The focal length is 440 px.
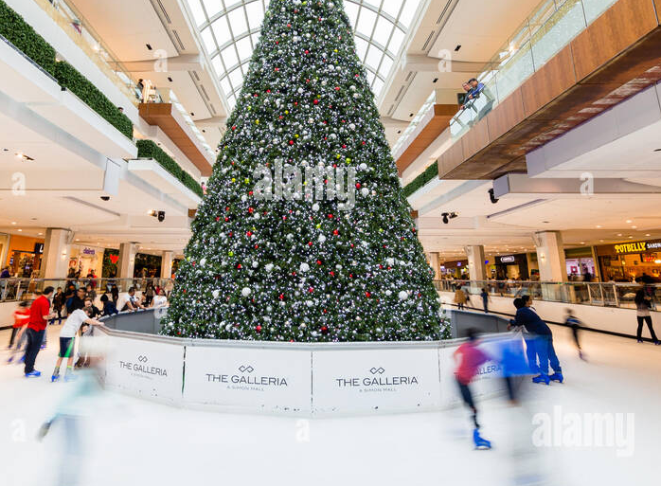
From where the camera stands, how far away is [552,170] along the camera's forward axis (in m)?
9.73

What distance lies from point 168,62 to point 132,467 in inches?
763

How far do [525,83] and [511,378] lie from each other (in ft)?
20.0

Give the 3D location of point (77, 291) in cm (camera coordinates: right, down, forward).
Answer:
(-591, 110, 973)

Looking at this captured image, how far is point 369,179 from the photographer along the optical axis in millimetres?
6425

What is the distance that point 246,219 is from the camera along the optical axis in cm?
616

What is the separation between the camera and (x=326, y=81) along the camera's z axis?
21.5 ft

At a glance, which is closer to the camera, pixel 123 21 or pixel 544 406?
pixel 544 406

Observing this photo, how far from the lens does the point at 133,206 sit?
16216 millimetres

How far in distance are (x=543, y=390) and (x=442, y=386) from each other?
2.38 metres

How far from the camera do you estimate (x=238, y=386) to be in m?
5.44

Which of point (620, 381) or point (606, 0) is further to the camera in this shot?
point (620, 381)

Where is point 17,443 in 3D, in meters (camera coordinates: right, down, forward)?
(-3.16, 2.01, 4.24)

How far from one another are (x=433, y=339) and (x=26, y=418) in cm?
528

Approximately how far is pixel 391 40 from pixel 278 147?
2195 cm

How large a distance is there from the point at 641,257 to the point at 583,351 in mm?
28055

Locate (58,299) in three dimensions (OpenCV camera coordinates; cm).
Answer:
(-843, 173, 1289)

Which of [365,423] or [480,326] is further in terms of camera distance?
[480,326]

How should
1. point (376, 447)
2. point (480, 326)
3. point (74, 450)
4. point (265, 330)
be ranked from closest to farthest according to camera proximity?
point (74, 450) < point (376, 447) < point (265, 330) < point (480, 326)

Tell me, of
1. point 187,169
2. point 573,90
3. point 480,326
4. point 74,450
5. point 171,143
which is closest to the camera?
point 74,450

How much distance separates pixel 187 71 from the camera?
795 inches

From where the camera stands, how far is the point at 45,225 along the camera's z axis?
20816 millimetres

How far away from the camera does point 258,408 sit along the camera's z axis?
5.40 metres
